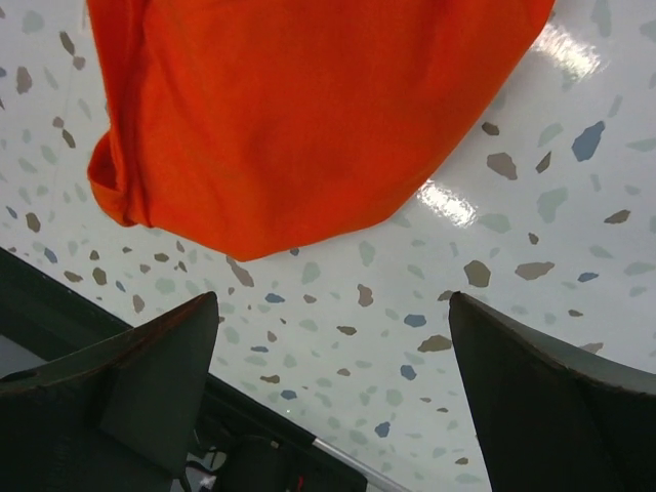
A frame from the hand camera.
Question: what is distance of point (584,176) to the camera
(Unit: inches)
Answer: 8.9 inches.

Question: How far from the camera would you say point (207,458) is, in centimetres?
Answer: 41.3 centimetres.

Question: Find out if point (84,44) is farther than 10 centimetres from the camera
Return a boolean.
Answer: True

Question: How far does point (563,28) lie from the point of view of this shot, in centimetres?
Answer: 19.7 centimetres.

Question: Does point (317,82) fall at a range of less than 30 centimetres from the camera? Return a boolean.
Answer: True

